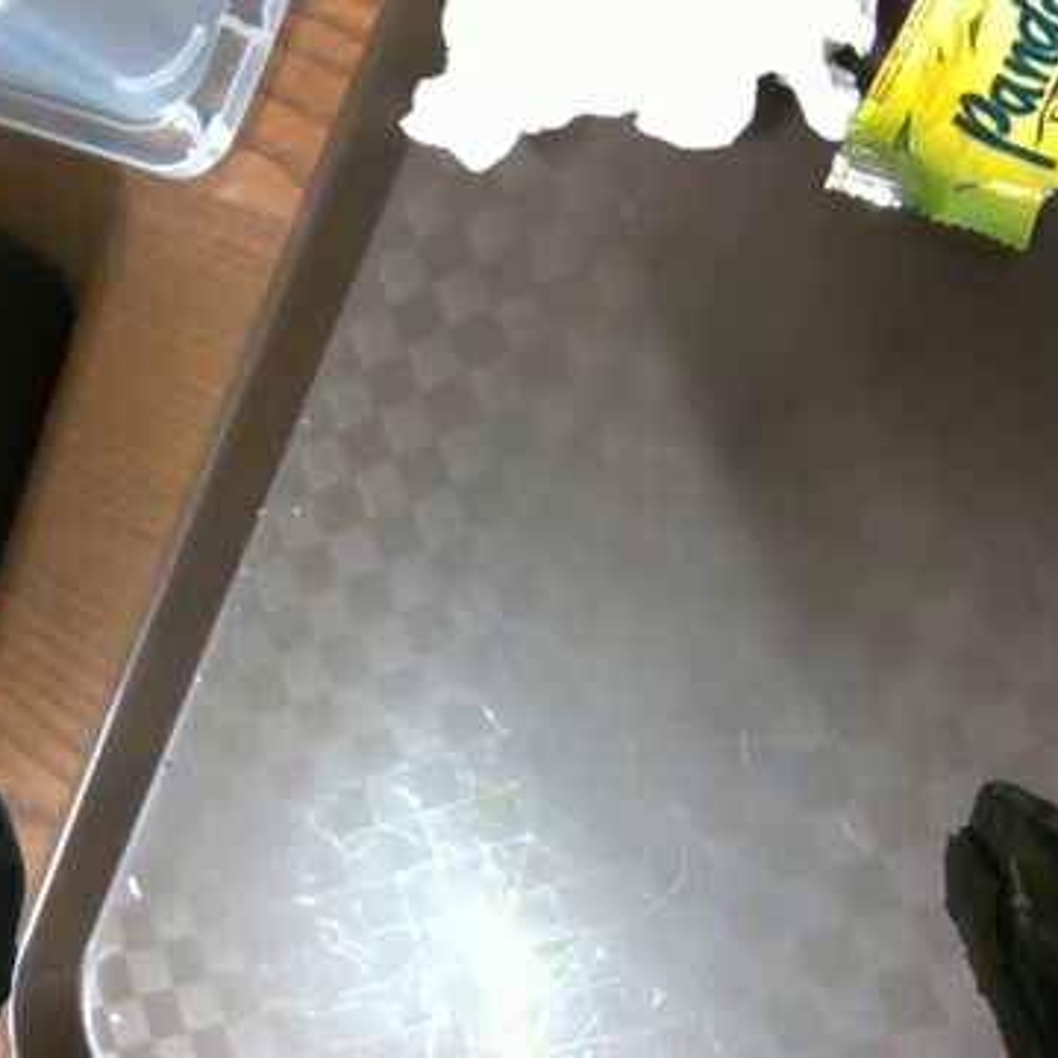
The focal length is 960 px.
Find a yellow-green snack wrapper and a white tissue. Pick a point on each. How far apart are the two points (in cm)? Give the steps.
Yellow-green snack wrapper: pixel (1003, 83), depth ~ 19.7 cm
White tissue: pixel (553, 60), depth ~ 21.1 cm
Gap in the image plane ~ 9.3 cm
Depth gap = 21.1 - 19.7 = 1.4 cm
Total distance = sqrt(gap in the image plane**2 + depth gap**2) = sqrt(9.3**2 + 1.4**2) = 9.4 cm
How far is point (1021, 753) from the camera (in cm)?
20.0
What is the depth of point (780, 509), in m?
0.216
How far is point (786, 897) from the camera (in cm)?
21.4
